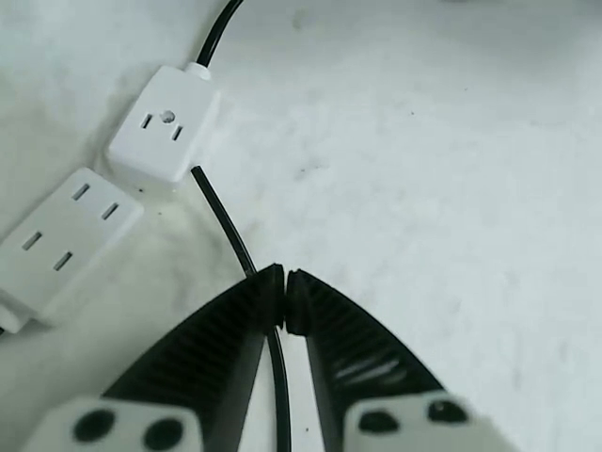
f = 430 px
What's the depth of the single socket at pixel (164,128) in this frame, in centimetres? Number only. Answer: 17.0
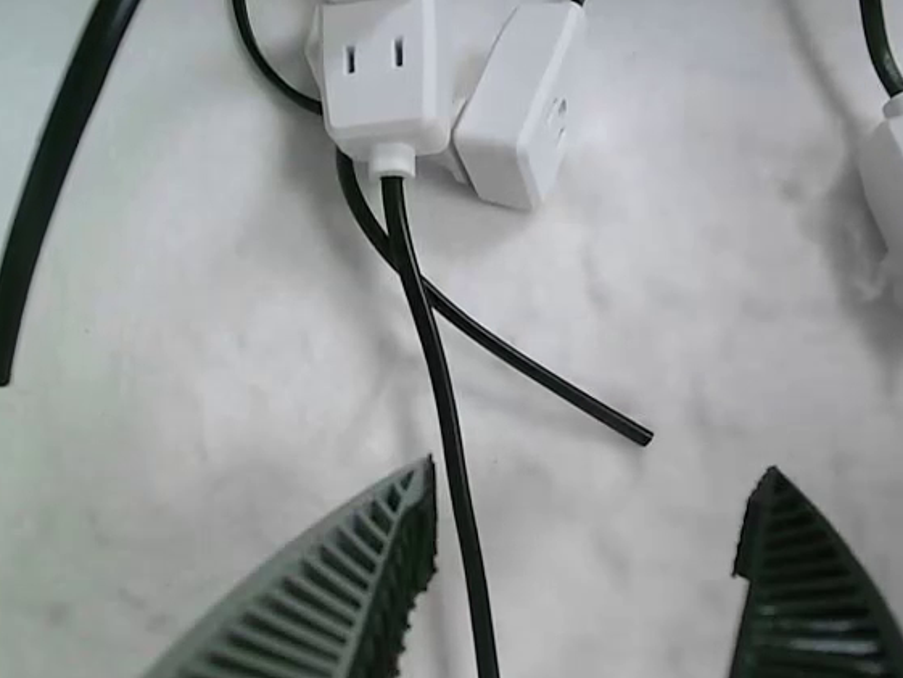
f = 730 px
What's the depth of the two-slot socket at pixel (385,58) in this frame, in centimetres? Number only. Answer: 16.5
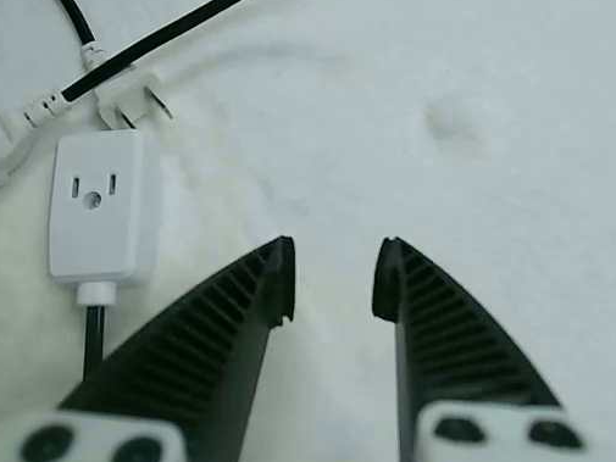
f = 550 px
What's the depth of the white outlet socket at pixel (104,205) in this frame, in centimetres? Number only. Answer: 17.0
